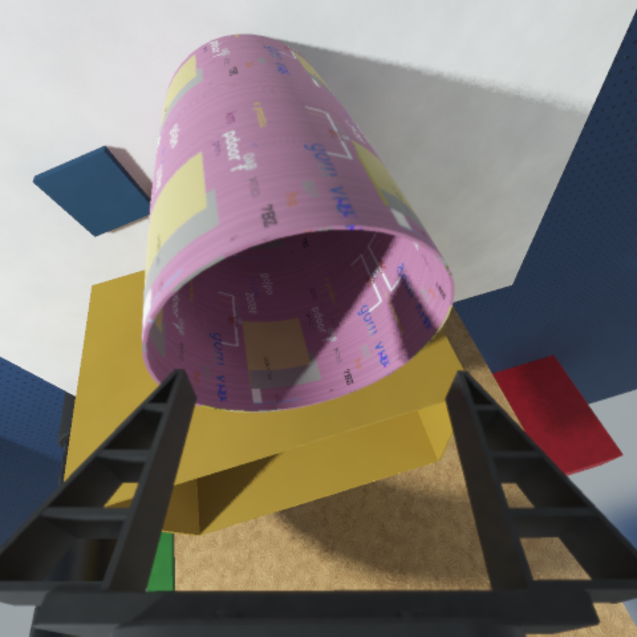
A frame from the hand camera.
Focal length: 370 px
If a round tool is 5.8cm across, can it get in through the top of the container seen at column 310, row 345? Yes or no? yes
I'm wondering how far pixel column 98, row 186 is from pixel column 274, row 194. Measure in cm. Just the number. 19.4
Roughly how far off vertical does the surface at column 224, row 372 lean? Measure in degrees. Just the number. 0
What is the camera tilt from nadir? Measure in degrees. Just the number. 56
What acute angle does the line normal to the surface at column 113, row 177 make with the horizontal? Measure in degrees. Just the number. 89
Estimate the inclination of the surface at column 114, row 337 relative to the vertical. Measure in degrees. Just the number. 0
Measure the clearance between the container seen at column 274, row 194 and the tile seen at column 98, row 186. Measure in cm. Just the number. 3.2
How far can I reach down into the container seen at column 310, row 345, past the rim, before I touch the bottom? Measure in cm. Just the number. 16.6
